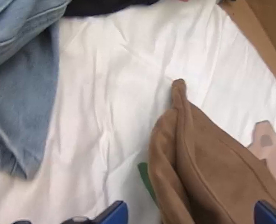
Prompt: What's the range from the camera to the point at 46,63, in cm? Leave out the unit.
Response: 21.9

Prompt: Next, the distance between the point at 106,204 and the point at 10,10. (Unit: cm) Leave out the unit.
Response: 18.1

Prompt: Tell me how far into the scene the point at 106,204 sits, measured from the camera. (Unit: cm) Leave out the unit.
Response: 23.2

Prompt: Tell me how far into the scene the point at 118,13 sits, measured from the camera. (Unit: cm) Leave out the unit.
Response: 28.8

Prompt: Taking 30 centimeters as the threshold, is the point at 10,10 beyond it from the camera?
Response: no

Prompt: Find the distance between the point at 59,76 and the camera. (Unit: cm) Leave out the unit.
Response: 24.0

